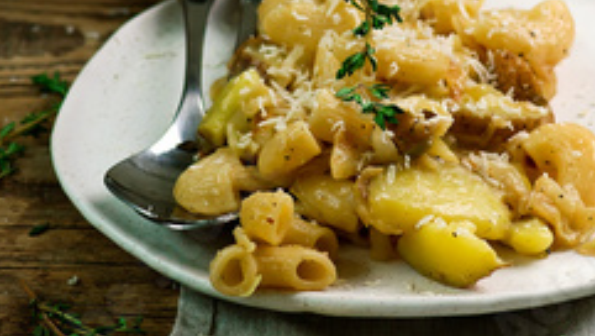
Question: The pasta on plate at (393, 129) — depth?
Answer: Approx. 0.742 meters.

